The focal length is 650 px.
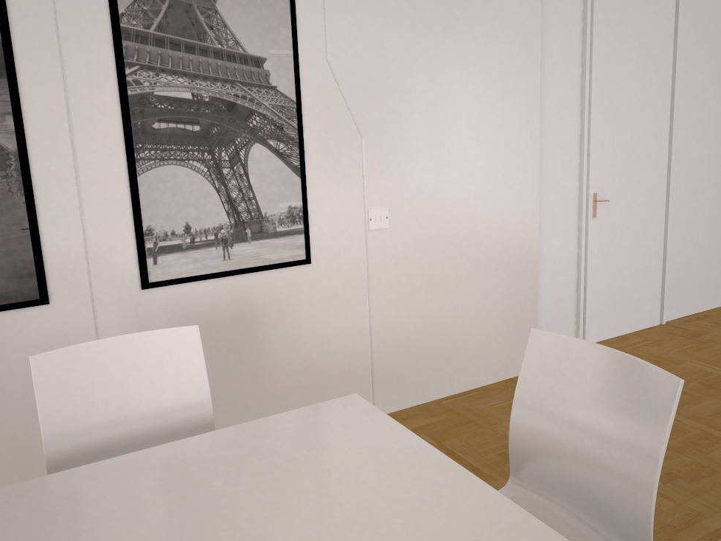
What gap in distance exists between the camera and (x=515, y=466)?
1.91 metres

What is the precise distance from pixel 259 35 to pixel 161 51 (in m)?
0.43

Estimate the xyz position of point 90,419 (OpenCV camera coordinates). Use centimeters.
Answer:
(-77, 42, 187)

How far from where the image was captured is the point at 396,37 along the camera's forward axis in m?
3.14

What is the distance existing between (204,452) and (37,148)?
4.88 ft

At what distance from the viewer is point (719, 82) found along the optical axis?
4645 mm

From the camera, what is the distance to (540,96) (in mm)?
3861

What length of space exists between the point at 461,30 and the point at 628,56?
1.44 meters

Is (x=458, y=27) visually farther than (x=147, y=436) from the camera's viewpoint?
Yes

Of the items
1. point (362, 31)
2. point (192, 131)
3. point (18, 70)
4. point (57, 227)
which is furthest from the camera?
point (362, 31)

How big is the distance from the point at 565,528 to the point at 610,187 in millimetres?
2996

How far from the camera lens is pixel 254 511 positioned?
1402 millimetres

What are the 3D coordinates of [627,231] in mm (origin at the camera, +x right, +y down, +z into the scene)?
(1791, -261, 4400)

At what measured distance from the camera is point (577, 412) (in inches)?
67.8

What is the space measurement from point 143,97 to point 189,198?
45 cm

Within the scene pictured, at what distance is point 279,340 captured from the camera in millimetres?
3113

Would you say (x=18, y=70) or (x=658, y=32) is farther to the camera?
(x=658, y=32)

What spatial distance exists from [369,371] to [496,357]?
2.80 ft

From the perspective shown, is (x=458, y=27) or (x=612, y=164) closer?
(x=458, y=27)

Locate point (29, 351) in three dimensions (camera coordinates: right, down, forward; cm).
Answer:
(-131, 32, 258)

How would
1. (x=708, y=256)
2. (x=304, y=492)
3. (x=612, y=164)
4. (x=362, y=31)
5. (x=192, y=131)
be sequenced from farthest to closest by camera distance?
(x=708, y=256) > (x=612, y=164) > (x=362, y=31) > (x=192, y=131) > (x=304, y=492)

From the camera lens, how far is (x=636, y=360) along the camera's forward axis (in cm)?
161

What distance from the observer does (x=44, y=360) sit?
5.98 ft
